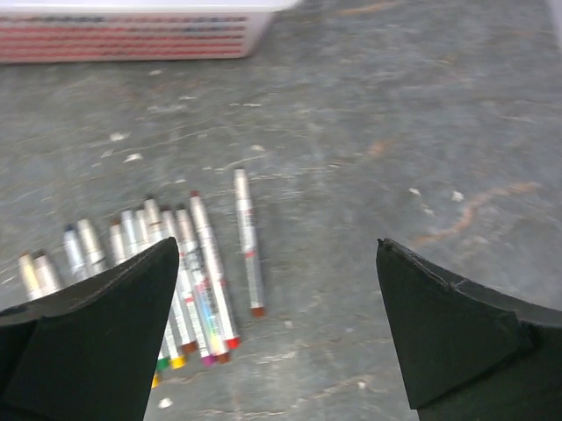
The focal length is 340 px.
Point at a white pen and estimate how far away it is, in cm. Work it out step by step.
Pixel: (244, 210)
Edges: (238, 168), (259, 316)
Apparent size = sqrt((259 - 238)^2 + (316 - 168)^2) = 149 px
Real size: about 12.9 cm
Depth = focal length * real size / apparent size = 340 * 12.9 / 149 = 29.4 cm
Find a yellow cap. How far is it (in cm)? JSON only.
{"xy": [176, 363], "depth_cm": 26.2}
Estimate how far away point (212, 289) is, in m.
0.274
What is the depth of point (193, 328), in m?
0.266
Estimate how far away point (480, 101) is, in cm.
38.4
